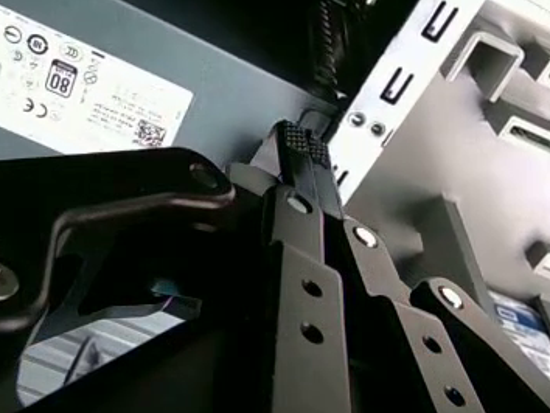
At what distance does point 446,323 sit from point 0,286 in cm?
7.8

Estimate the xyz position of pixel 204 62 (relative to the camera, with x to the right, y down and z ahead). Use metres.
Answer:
(-0.023, -0.047, 0.199)

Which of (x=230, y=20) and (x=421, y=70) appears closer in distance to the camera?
(x=421, y=70)

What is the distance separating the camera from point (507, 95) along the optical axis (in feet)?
1.183

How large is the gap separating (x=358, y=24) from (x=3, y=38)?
16.3 cm

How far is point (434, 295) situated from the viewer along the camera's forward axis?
11.8 cm

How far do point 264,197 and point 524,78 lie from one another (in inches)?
11.14

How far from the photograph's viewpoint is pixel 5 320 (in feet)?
0.222

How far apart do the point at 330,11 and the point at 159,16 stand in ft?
0.432

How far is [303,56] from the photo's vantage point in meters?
0.229

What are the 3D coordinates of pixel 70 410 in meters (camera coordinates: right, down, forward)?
(-0.022, 0.022, 0.067)

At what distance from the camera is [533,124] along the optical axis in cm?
34.7

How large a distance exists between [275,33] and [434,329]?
0.162 meters

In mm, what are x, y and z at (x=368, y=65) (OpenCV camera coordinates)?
(29, -43, 189)

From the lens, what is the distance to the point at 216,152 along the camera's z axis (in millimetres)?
217

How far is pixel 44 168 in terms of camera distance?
3.75 inches

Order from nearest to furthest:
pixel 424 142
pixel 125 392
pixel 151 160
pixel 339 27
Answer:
1. pixel 125 392
2. pixel 151 160
3. pixel 339 27
4. pixel 424 142

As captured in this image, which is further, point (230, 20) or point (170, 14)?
point (230, 20)

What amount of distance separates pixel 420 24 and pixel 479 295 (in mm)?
184

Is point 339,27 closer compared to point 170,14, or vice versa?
point 170,14

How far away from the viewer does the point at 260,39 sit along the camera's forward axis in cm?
22.2

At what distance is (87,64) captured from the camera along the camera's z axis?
7.91 inches

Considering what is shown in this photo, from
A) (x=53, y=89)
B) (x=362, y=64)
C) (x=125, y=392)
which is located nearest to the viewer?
(x=125, y=392)
